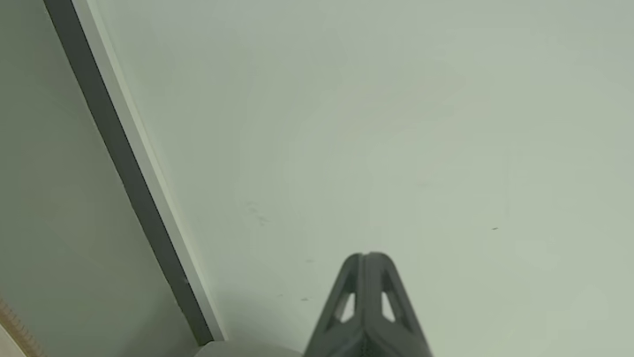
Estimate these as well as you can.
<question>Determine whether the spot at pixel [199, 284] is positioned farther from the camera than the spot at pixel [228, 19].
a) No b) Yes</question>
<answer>b</answer>
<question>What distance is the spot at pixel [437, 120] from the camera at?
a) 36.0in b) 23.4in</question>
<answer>b</answer>
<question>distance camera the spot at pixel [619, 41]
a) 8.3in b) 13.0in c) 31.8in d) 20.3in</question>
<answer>d</answer>
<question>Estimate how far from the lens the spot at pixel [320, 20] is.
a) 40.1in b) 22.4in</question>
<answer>b</answer>
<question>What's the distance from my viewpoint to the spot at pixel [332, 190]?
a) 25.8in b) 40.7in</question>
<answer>a</answer>
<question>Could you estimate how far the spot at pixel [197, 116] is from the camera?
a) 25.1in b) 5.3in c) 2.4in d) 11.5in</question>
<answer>a</answer>
